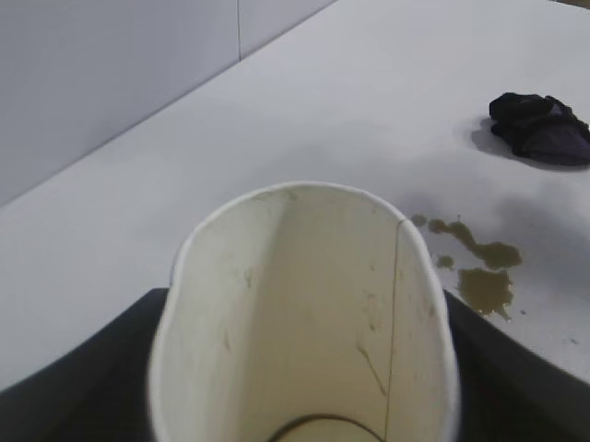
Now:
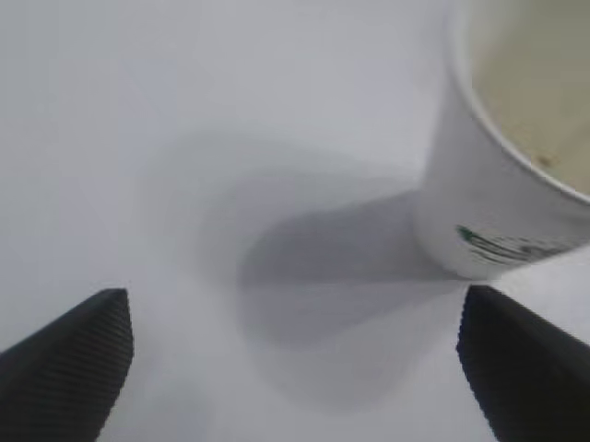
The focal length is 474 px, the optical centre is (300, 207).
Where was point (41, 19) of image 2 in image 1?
out of view
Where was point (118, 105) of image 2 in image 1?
out of view
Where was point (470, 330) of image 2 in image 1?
on the gripper
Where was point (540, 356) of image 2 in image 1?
on the gripper
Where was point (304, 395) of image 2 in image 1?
out of view
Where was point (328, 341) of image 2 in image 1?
out of view
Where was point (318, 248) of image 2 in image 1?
out of view
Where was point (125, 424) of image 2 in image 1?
out of view
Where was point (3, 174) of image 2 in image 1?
out of view
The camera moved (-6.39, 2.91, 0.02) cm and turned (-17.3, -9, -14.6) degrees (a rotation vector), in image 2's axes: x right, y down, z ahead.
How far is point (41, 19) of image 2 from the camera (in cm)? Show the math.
Same point in image 1: out of view, so can't triangulate
Depth ≈ 35.2 cm
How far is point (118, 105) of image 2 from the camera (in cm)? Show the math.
Same point in image 1: out of view, so can't triangulate
Depth ≈ 31.8 cm
